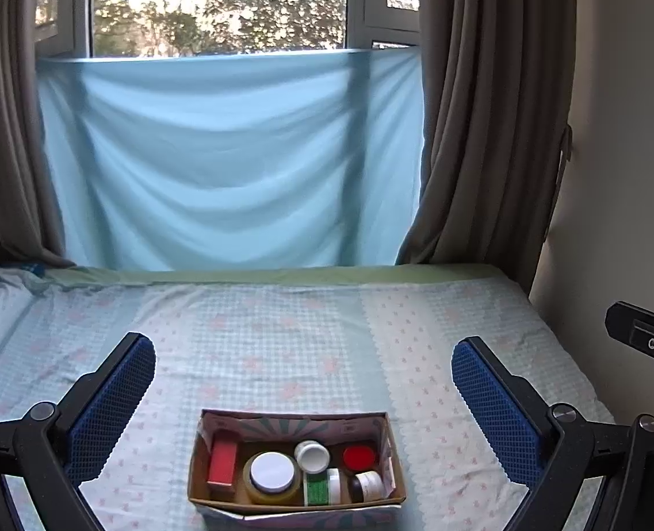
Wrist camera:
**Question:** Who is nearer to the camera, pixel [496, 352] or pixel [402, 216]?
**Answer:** Pixel [496, 352] is closer.

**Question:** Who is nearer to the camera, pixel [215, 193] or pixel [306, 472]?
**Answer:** Pixel [306, 472] is closer.

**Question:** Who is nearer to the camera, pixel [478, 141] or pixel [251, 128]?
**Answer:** Pixel [478, 141] is closer.

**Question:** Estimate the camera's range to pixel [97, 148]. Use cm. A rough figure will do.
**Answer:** Approximately 93 centimeters.

